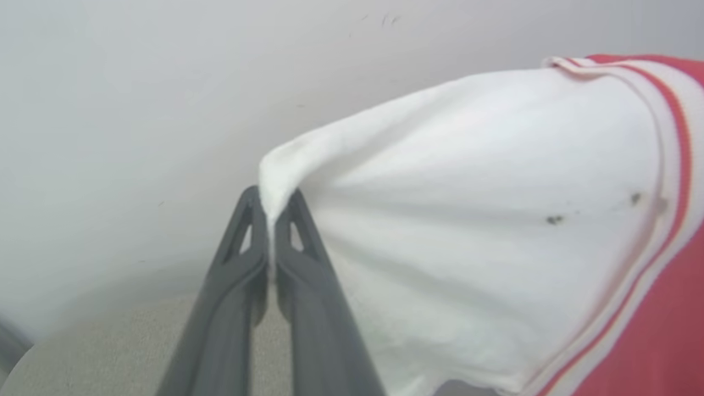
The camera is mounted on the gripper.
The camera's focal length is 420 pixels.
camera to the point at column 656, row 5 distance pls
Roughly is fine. roughly 50 centimetres
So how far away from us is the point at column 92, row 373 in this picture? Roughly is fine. roughly 39 centimetres
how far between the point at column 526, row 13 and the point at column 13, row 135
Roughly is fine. roughly 62 centimetres
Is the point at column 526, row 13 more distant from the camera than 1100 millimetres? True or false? false
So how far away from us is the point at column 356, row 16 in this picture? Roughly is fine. roughly 44 centimetres
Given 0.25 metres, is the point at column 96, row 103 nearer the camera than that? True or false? false
